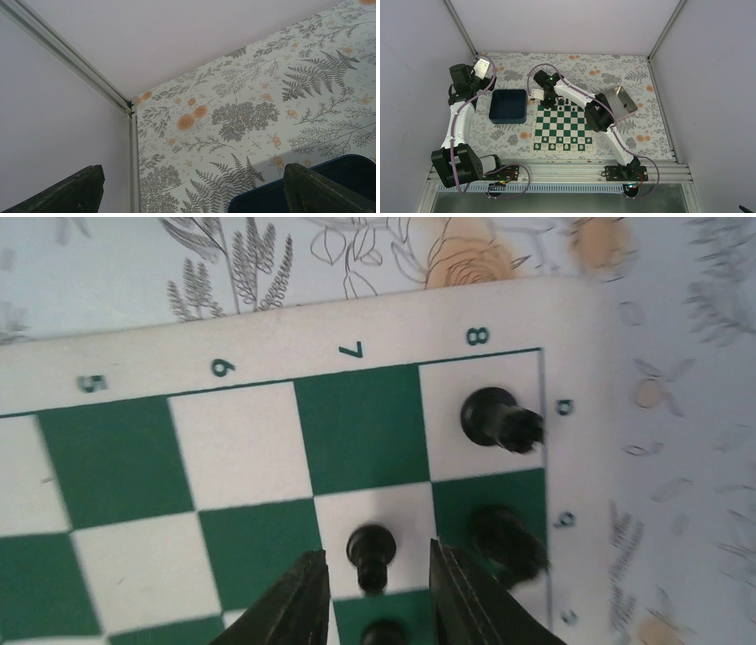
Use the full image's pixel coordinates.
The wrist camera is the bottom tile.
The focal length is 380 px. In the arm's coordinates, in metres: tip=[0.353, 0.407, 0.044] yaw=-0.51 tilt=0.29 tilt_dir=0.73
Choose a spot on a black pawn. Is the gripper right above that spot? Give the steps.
Black pawn: pixel (370, 547)
Spot straight below the gripper: (380, 528)
Offset right in the image ≈ -0.003 m
Offset up in the image ≈ -0.004 m
Image right, in the arm's axes = (cos(yaw), sin(yaw)) = (cos(-0.51), sin(-0.51)) = (0.873, -0.488)
Image up, in the arm's axes = (-sin(yaw), cos(yaw)) = (0.488, 0.873)
Move = offset right · image right + offset up · image up = -0.003 · (0.873, -0.488) + (-0.004) · (0.488, 0.873) = (-0.005, -0.002) m
Goal = tip + move = (0.353, 0.407) + (-0.005, -0.002) = (0.348, 0.405) m
Length of the move = √((-0.005)² + (-0.002)²) = 0.005 m
Lined up (within 0.02 m)? 0.005 < 0.02, so yes
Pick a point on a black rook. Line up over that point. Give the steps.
Black rook: pixel (499, 420)
Spot straight below the gripper: (380, 528)
Offset right in the image ≈ 0.029 m
Offset up in the image ≈ 0.037 m
Image right, in the arm's axes = (cos(yaw), sin(yaw)) = (cos(-0.51), sin(-0.51)) = (0.873, -0.488)
Image up, in the arm's axes = (-sin(yaw), cos(yaw)) = (0.488, 0.873)
Move = offset right · image right + offset up · image up = 0.029 · (0.873, -0.488) + 0.037 · (0.488, 0.873) = (0.043, 0.018) m
Goal = tip + move = (0.353, 0.407) + (0.043, 0.018) = (0.396, 0.425) m
Length of the move = √(0.043² + 0.018²) = 0.047 m
Already lined up (within 0.02 m)? 0.047 ≥ 0.02, so no
